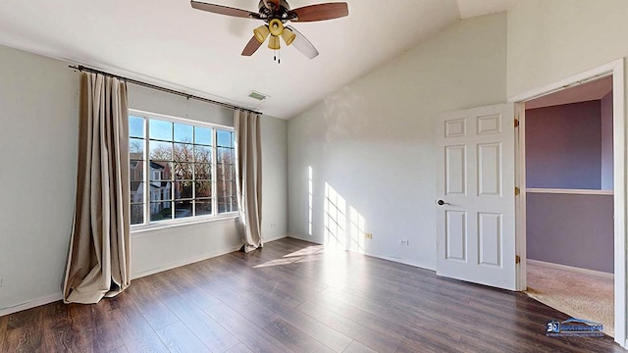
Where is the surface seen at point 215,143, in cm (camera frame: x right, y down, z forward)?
(-172, -57, 404)

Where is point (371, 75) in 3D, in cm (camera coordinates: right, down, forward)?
(96, -167, 386)

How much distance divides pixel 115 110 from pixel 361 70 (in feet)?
11.3

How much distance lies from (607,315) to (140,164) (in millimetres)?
5463

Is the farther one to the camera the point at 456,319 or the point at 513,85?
the point at 513,85

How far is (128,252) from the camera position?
112 inches

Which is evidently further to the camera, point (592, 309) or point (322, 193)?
point (322, 193)

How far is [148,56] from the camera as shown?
2.67 metres

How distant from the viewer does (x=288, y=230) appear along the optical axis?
5156 mm

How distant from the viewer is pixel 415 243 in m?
3.42

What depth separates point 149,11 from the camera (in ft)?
7.09

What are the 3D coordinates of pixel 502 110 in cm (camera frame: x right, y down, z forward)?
(222, -78, 272)

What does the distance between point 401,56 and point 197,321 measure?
4.25 meters

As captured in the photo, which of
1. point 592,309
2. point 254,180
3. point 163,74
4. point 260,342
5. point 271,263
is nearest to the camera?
point 260,342

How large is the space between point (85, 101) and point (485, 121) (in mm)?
4675

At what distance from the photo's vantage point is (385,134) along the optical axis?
146 inches

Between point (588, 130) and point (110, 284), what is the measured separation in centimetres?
726

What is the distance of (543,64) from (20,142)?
538cm

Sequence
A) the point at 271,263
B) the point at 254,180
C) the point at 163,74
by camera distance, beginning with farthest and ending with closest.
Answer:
1. the point at 254,180
2. the point at 271,263
3. the point at 163,74

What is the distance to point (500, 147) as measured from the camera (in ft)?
9.00

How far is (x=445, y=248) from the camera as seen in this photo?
120 inches

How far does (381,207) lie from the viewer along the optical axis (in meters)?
3.76

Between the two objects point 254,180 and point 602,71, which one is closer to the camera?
point 602,71
